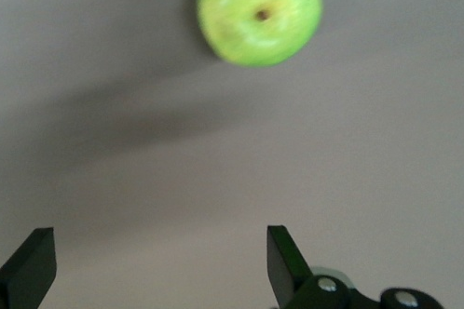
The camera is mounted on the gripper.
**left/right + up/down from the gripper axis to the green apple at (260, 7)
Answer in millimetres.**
59 millimetres to the right, 111 millimetres up

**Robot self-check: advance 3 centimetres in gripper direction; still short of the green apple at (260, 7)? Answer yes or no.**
yes

